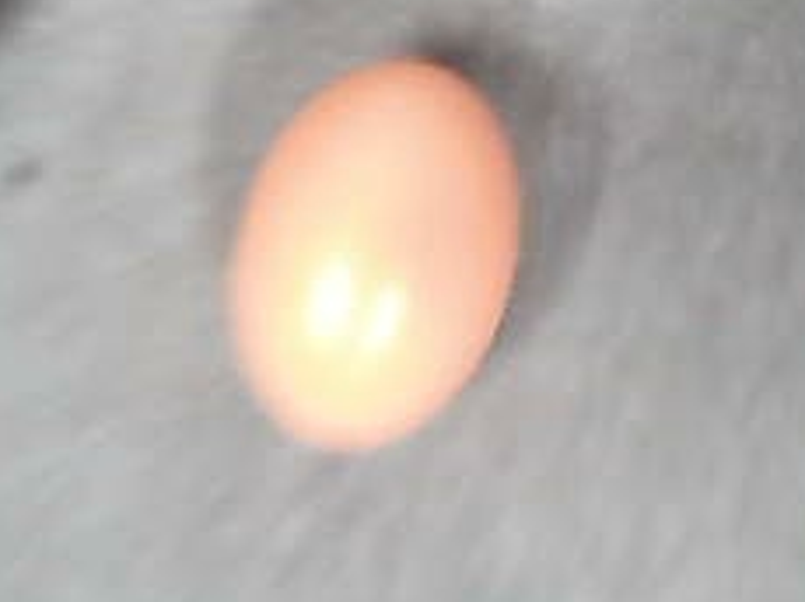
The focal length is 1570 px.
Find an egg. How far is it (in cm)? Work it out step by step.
Location: (376, 253)
Edges: (328, 445), (424, 61)
Span in the image = sqrt((424 - 328)**2 + (445 - 61)**2) = 396 px
Physical span ~ 6.1 cm
Depth = focal length * physical span / span in the image = 1570 * 6.1 / 396 = 24.2 cm
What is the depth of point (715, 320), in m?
0.255
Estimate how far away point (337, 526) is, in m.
0.262
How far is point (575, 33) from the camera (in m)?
0.265
